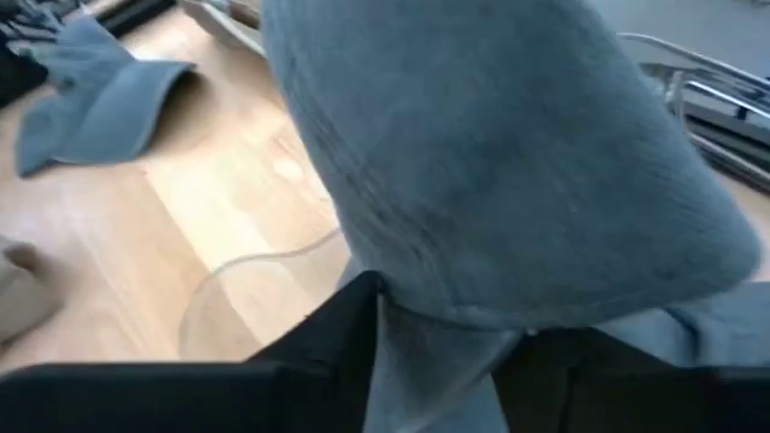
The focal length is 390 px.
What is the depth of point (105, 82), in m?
0.404
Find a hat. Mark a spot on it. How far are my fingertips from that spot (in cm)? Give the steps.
Where the fingertips would meet: pixel (424, 284), depth ≈ 10.9 cm
Hat: pixel (538, 214), depth ≈ 7.5 cm
Forward = object depth - fingertip depth = 7.5 - 10.9 = -3.4 cm
Right of the fingertips ≈ 1.9 cm
Down from the fingertips ≈ -1.9 cm
Total distance = sqrt(forward^2 + right^2 + down^2) = sqrt((-3.4)^2 + 1.9^2 + (-1.9)^2) = 4.3 cm
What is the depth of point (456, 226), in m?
0.083
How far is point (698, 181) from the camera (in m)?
0.067
